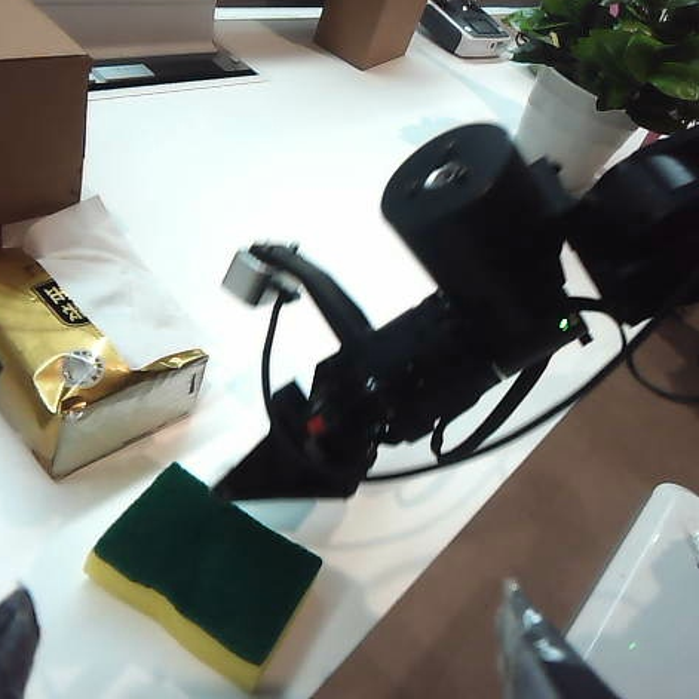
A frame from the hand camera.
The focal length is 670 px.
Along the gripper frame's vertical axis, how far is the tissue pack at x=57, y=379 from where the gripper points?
You'd move 11.2 cm down.
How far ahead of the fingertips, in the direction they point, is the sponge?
That'd be 18.3 cm.
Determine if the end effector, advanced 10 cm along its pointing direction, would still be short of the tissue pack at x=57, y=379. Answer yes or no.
Yes
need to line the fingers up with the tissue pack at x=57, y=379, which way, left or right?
Left, no doubt.
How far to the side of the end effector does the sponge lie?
Around 6.9 cm to the left.
